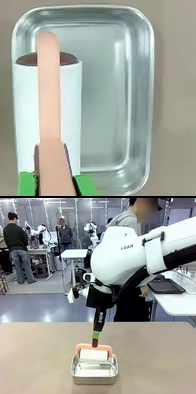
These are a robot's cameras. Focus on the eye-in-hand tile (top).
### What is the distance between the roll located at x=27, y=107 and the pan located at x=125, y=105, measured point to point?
About 17.3 cm, straight-line.

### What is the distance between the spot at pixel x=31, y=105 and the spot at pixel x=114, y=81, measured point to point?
About 17.0 cm, straight-line.

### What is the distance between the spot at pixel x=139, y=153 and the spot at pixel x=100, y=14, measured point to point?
About 14.2 cm, straight-line.

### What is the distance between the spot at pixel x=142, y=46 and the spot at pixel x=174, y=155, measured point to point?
About 13.9 cm, straight-line.

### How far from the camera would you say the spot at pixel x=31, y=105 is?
About 20.3 cm from the camera.

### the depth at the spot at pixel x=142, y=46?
The depth is 32.0 cm.

